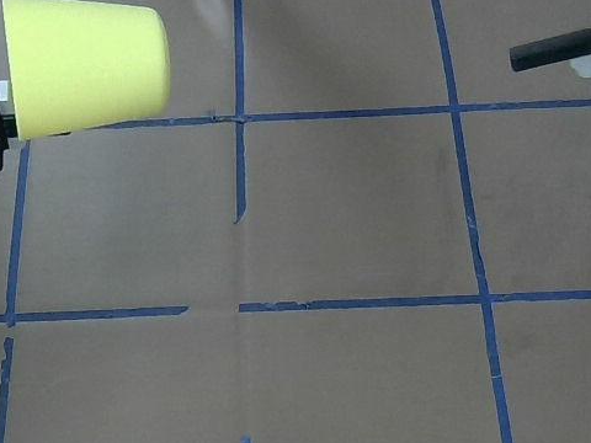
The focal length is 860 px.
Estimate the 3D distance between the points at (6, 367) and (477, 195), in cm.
52.7
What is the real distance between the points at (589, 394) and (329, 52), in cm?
48.7
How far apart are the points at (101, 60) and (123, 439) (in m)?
0.460
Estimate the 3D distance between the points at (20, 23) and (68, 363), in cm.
47.6
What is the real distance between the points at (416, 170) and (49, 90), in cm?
58.1
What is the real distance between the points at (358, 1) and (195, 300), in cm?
44.2
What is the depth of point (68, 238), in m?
0.935
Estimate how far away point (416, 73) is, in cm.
99.0
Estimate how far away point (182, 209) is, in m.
0.939
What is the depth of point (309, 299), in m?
0.883
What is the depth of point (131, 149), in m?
0.975
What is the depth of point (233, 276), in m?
0.901
